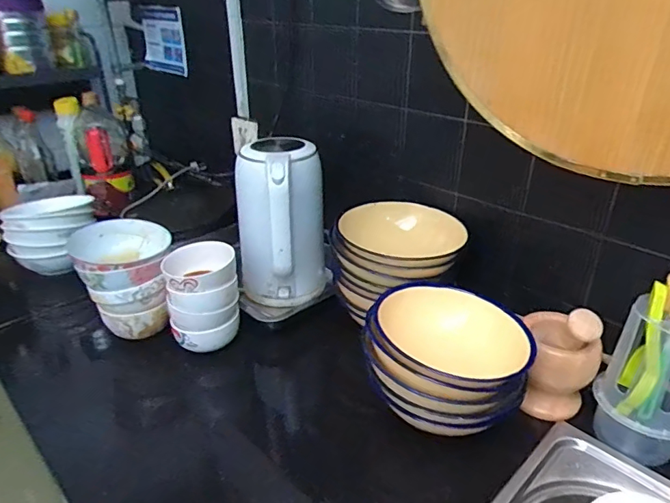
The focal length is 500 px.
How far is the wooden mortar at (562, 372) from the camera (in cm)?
65.1
